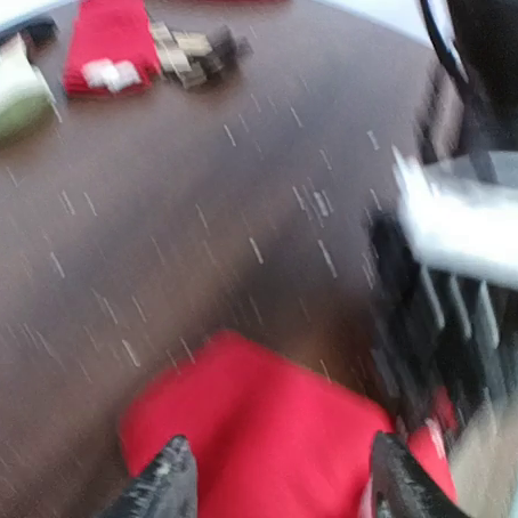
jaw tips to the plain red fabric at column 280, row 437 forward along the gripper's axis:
1.6 in
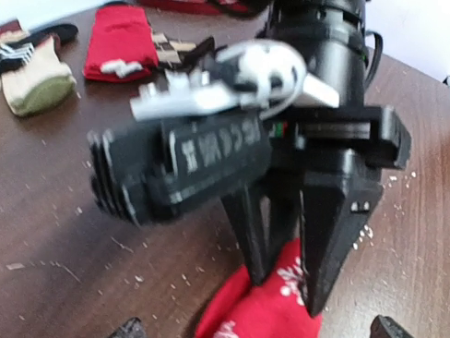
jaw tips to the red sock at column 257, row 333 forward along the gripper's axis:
0.9 in
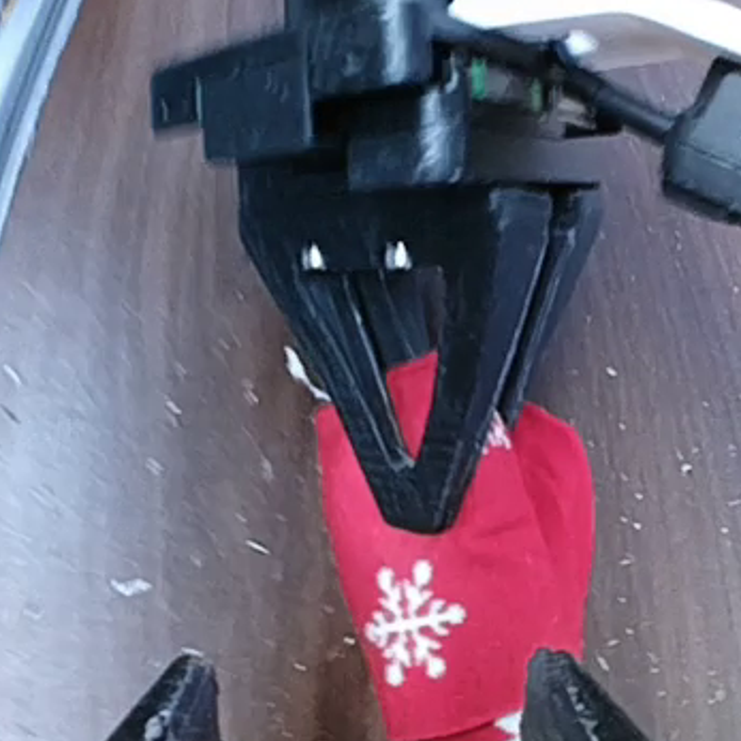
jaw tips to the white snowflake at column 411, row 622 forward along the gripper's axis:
1.6 in
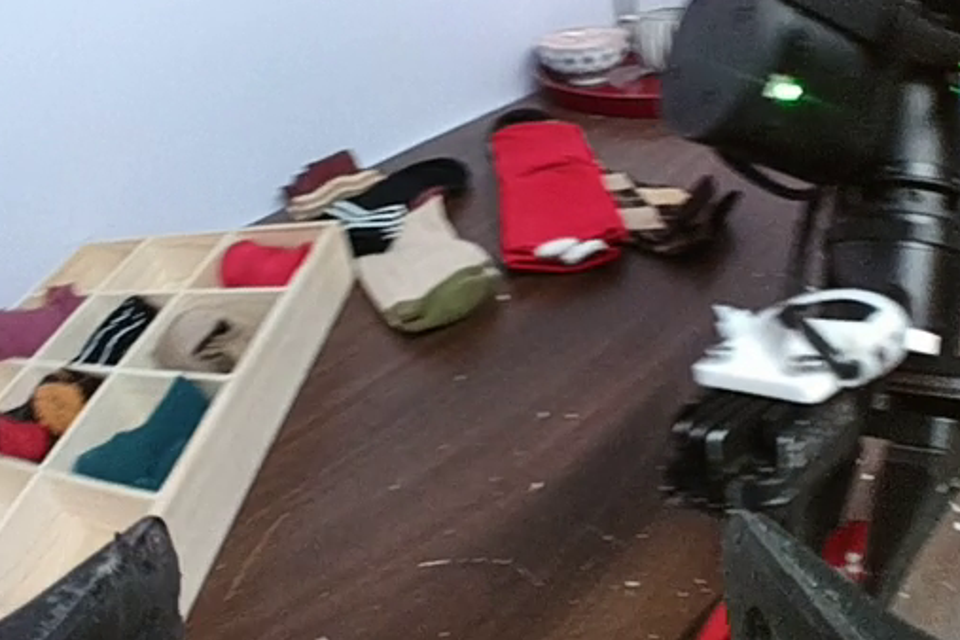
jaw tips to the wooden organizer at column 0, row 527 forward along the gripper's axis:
3.4 in
